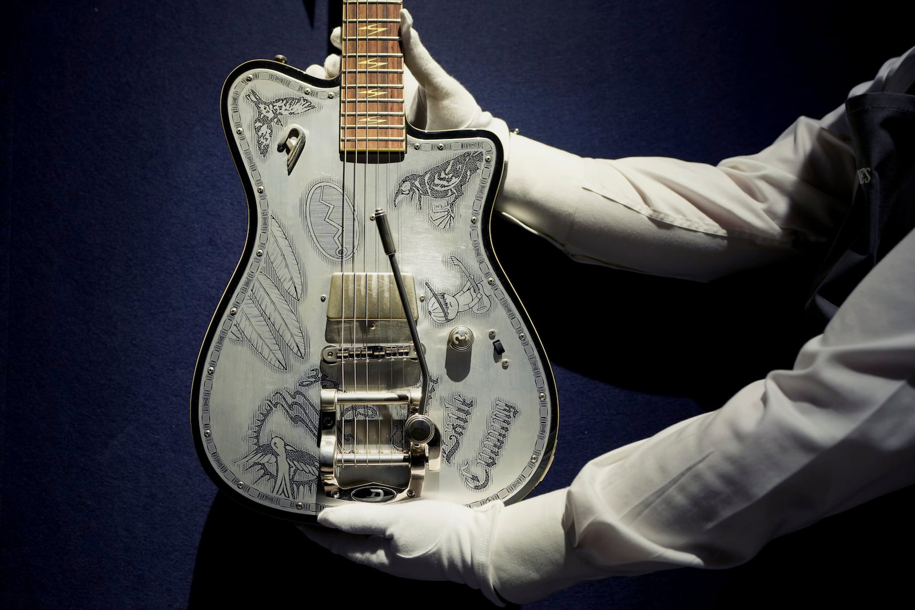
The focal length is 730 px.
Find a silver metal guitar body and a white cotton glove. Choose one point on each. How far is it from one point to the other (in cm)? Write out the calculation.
Silver metal guitar body: at (352, 327), depth ≈ 63.4 cm
White cotton glove: at (428, 90), depth ≈ 67.8 cm
Difference across the image ≈ 22.8 cm
Depth difference = 67.8 - 63.4 = 4.4 cm
Straight-line distance = √(difference across the image² + depth difference²) = √(22.8² + 4.4²) = 23.2 cm
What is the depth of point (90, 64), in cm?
74.0
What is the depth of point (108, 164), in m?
0.744
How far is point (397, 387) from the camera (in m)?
0.640
